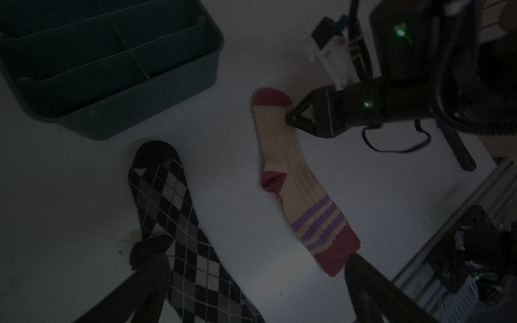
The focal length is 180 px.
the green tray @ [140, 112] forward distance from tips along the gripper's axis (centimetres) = 20.2
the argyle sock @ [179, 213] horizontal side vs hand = left
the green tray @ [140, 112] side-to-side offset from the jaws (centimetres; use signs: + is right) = -16.6
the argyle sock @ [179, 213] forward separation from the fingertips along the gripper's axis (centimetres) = 14.0
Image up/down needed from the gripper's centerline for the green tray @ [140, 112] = up
